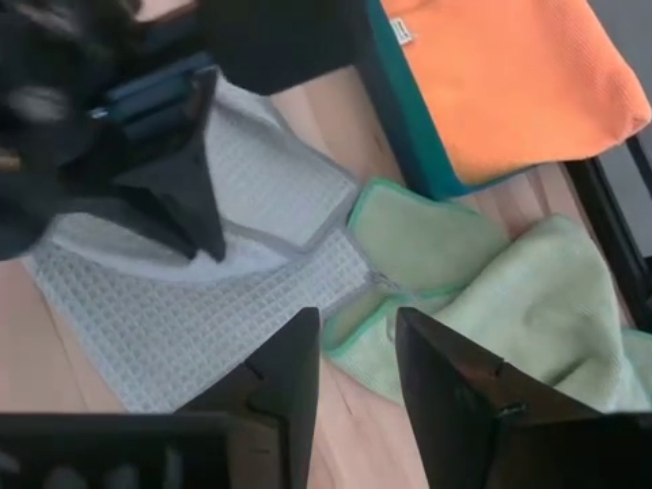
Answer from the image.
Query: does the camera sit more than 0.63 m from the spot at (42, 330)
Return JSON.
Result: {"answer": false}
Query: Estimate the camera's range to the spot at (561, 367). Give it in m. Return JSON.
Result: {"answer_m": 0.339}
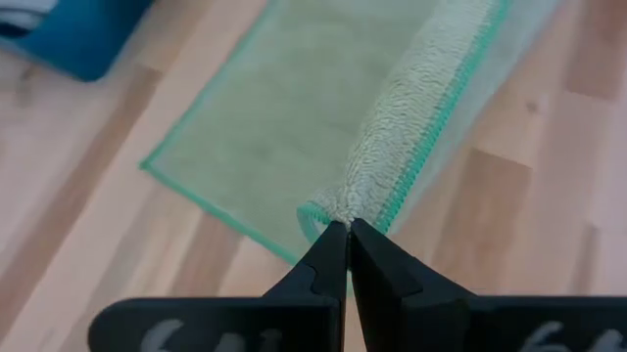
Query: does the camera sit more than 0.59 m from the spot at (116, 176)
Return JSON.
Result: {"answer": false}
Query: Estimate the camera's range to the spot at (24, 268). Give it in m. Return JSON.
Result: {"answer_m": 0.244}
